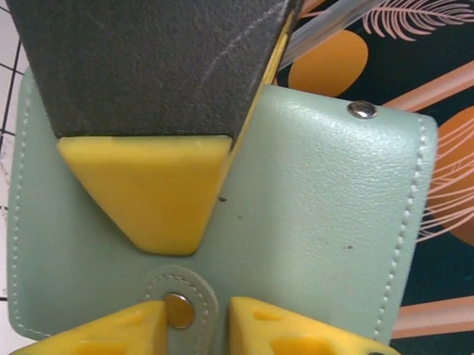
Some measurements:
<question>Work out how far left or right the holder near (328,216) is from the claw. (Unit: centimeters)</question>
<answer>right by 3.0</answer>
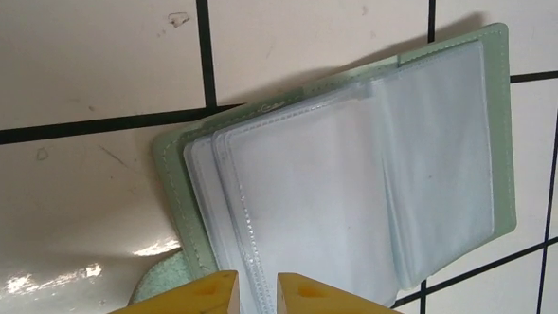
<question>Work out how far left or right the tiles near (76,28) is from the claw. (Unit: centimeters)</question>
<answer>left by 5.1</answer>
